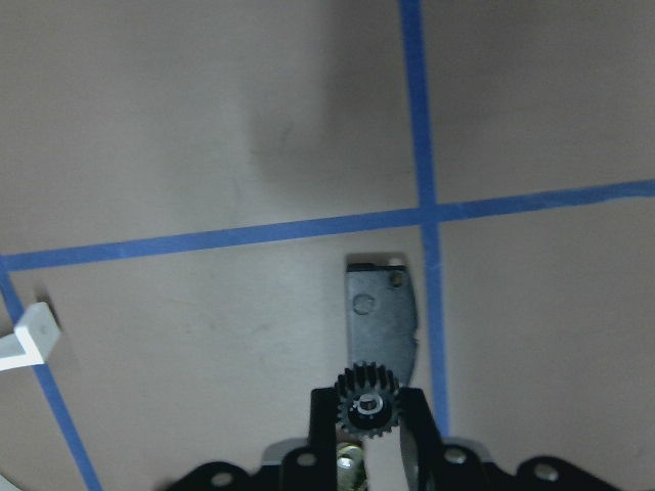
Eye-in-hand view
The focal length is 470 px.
Query: Out of the spot at <105, 186> and the bearing gear at <368, 401>, which one is the farther away?
Result: spot at <105, 186>
Query: How much more distant than the desk at <205, 153> is the spot at <223, 405> (m)? Roughly is fine. Just the number.
Result: 0.06
Query: Quick one: the spot at <460, 365> nearer the lens than the spot at <166, 148>?
Result: nope
Query: Assess if the spot at <580, 92> is at a larger distance from the camera than the spot at <331, 309>.
Result: nope
Query: How far does the bearing gear at <368, 401> sit from the spot at <331, 309> (m)? Roughly is fine. Just the number.
Result: 0.13
Query: Camera-to-spot at <319, 146> range (m)? Roughly is fine. Just the number.
Result: 0.24
Query: What's the straight distance from the spot at <319, 146> over to the desk at <205, 153> (m)? Roughly is fine. Just the number.
Result: 0.06
